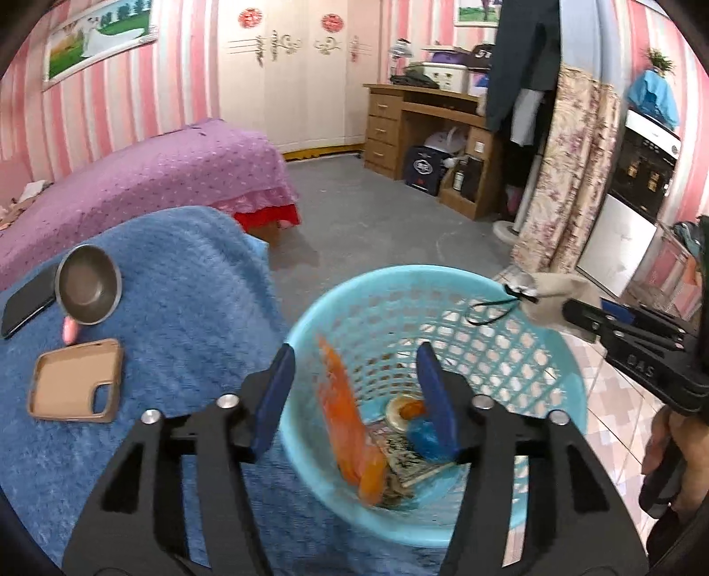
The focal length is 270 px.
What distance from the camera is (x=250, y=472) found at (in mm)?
119

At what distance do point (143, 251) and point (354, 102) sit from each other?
104.04 inches

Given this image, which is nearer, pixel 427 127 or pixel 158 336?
pixel 158 336

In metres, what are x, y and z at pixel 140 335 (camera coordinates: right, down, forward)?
(-0.183, 0.046, 0.178)

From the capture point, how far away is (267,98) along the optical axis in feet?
5.965

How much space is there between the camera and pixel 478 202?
1436 mm

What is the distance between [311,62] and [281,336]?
2496 mm

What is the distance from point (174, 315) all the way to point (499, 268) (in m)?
1.255

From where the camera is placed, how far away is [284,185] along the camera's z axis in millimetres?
943

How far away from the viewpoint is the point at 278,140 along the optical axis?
2.119 m

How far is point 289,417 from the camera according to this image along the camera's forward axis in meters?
0.148

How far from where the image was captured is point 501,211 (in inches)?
61.02

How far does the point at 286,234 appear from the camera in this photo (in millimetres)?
1290

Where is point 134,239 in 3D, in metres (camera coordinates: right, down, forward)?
(-0.295, -0.058, 0.277)

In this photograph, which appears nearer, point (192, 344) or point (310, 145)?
point (192, 344)

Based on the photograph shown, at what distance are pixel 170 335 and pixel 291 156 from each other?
2.438 m

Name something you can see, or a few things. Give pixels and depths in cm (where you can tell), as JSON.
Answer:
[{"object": "black phone", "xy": [27, 301]}, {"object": "beige cloth pouch", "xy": [554, 297], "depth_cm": 17.0}, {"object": "light blue plastic basket", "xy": [474, 282], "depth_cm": 26.2}, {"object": "orange snack wrapper", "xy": [350, 426]}, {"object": "blue blanket", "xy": [177, 288], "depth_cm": 22.5}, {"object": "tan phone case", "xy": [75, 381]}]

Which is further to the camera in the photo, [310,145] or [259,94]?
[310,145]
